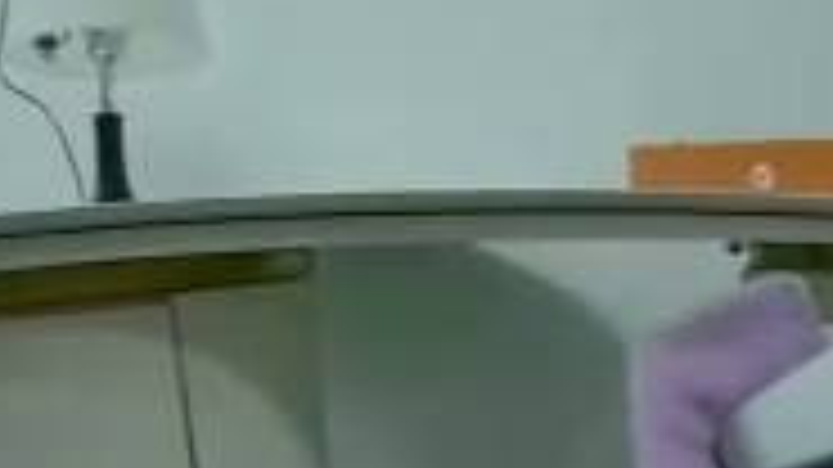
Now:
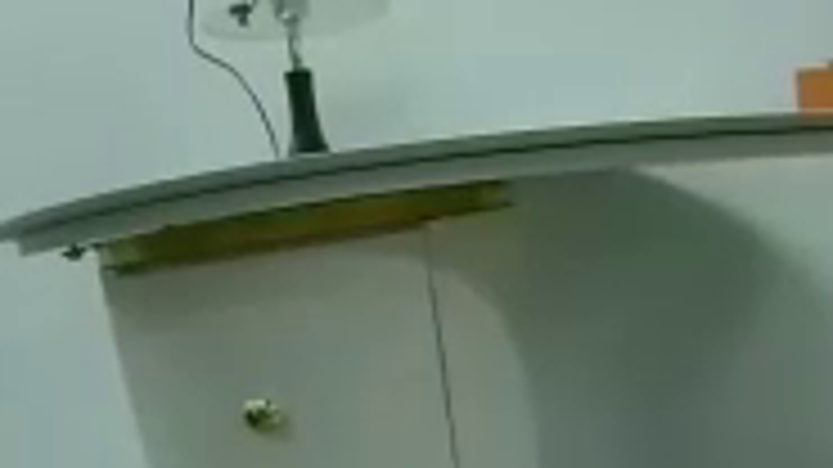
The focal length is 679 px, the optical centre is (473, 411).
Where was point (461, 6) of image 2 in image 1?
[304, 60]
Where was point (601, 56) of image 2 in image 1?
[447, 122]
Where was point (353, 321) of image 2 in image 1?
[87, 403]
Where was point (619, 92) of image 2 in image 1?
[463, 160]
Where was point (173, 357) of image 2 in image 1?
out of view
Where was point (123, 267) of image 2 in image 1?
out of view
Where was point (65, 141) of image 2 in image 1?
out of view
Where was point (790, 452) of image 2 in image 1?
out of view
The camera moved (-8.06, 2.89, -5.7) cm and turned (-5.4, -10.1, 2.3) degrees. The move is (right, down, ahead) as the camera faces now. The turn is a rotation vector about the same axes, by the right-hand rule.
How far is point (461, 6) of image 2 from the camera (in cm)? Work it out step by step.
In image 1: (304, 60)
Lens distortion: too large to triangulate
Depth by eye ≈ 85.8 cm
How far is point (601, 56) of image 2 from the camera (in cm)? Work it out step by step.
In image 1: (447, 122)
Lens distortion: too large to triangulate
Depth by eye ≈ 87.6 cm
